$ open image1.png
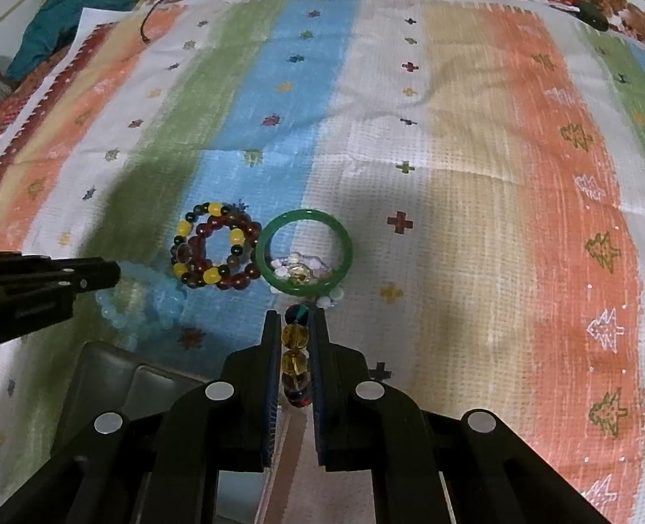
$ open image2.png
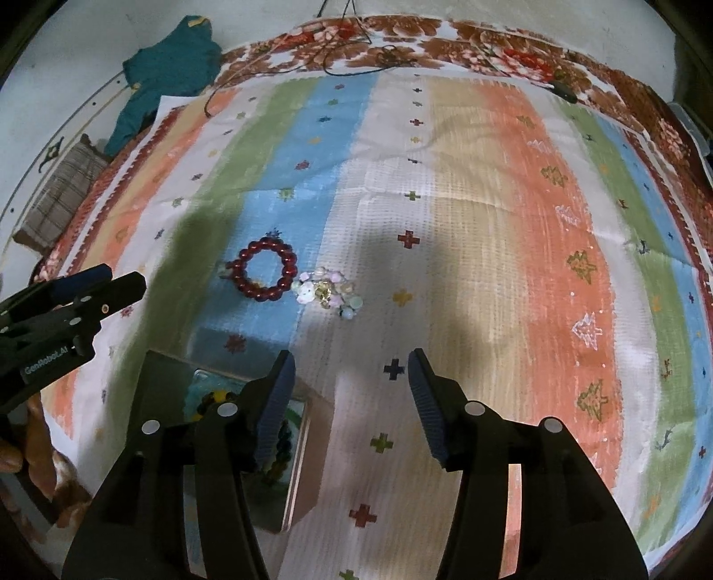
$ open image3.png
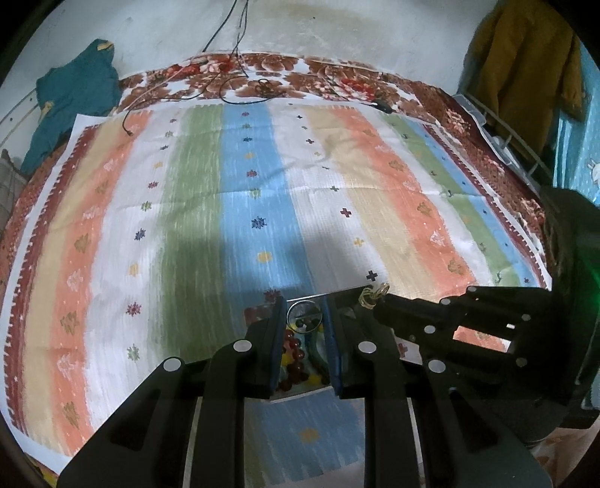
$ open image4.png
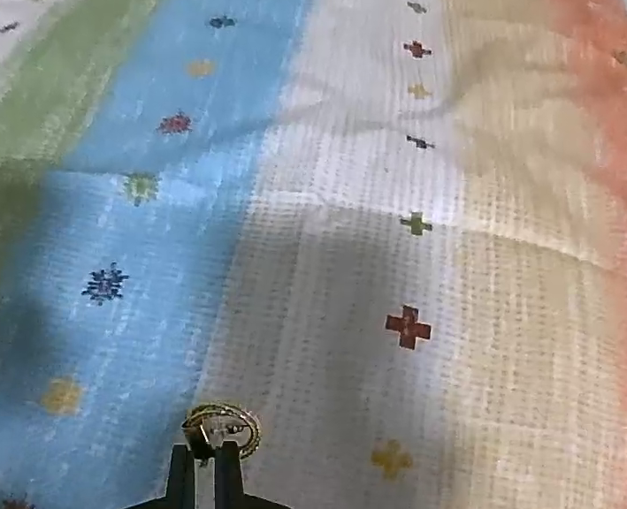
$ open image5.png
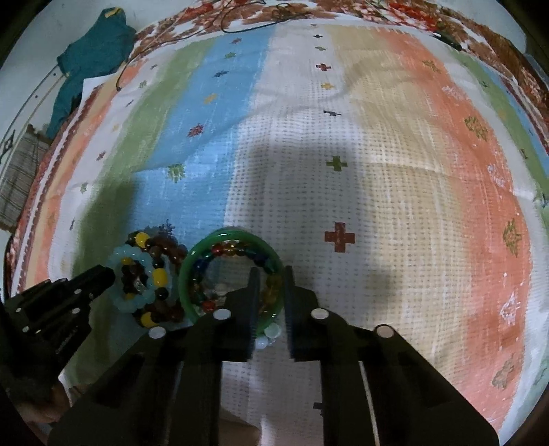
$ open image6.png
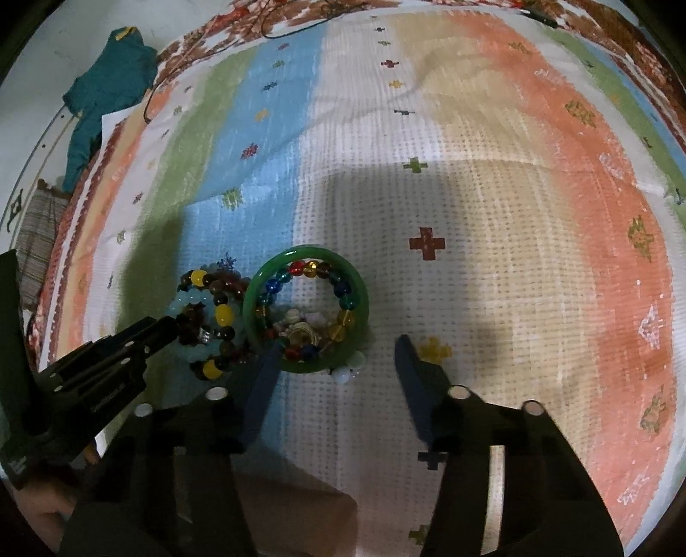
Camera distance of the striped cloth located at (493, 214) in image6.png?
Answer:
The depth is 0.137 meters.
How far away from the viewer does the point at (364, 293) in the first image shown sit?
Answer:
Roughly 0.257 meters.
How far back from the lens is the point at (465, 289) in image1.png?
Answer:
I'd estimate 0.249 meters.
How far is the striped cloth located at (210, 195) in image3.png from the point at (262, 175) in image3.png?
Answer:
0.102 meters
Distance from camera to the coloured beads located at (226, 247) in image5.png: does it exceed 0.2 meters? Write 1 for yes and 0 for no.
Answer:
0
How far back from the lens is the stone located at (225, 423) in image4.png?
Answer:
It's 0.122 meters away.
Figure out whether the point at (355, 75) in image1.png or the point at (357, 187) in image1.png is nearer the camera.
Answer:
Going with the point at (357, 187) in image1.png.
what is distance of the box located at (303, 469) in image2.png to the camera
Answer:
Approximately 0.132 meters.
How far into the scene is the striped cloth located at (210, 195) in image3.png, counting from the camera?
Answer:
Roughly 0.351 meters.
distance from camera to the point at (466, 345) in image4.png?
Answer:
Close to 0.230 meters.
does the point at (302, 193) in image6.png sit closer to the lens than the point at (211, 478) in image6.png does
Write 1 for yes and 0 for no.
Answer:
0
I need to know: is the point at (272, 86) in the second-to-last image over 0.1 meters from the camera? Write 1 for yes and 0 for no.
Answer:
1
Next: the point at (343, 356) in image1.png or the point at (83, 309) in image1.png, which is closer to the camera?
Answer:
The closer one is the point at (343, 356) in image1.png.
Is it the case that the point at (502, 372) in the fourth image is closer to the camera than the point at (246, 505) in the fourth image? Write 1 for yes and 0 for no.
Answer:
0
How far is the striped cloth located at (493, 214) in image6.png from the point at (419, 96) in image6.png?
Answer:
Best guess: 0.127 meters.
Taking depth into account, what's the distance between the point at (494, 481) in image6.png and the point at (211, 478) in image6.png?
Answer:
0.139 meters
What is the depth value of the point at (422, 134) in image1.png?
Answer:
0.313 meters from the camera.
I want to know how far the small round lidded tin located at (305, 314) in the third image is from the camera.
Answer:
Close to 0.259 meters.
